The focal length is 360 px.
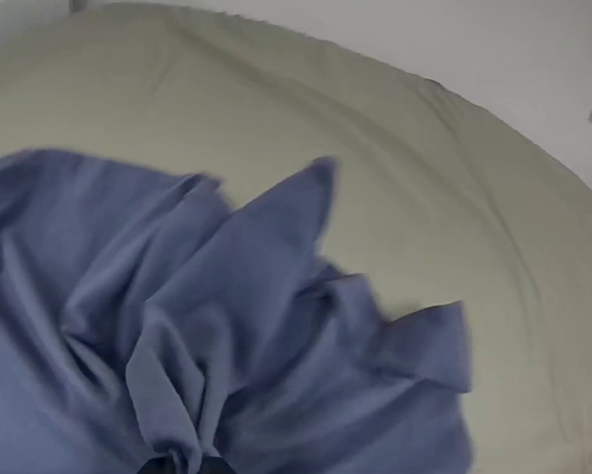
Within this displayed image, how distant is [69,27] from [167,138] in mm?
517

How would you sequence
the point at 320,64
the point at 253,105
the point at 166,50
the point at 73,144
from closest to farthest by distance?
the point at 73,144 → the point at 253,105 → the point at 166,50 → the point at 320,64

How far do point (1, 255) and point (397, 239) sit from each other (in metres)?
0.294

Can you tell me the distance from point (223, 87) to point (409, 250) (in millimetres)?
282

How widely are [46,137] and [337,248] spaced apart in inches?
11.02

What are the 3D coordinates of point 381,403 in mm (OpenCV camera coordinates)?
(50, 85, 177)

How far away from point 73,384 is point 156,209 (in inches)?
5.14

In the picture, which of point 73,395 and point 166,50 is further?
point 166,50

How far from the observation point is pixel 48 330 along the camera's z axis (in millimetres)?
148

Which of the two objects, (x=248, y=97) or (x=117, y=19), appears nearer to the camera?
(x=248, y=97)

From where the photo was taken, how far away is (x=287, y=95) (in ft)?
1.415

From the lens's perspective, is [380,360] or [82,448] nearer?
[82,448]

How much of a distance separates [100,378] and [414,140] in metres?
0.441

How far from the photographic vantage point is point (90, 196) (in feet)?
0.747

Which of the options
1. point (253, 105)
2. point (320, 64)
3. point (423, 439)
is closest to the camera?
point (423, 439)

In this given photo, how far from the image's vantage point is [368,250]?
0.901 feet

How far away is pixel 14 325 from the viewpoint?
0.143m

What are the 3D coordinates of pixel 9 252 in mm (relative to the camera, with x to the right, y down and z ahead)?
(-175, 2, 173)

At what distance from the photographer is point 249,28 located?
0.694 m

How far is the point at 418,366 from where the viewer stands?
0.195 metres

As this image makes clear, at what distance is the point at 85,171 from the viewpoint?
0.243 metres

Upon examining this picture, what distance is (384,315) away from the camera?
23.0 cm

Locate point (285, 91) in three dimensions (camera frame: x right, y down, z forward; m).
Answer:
(-0.004, -0.185, 0.443)
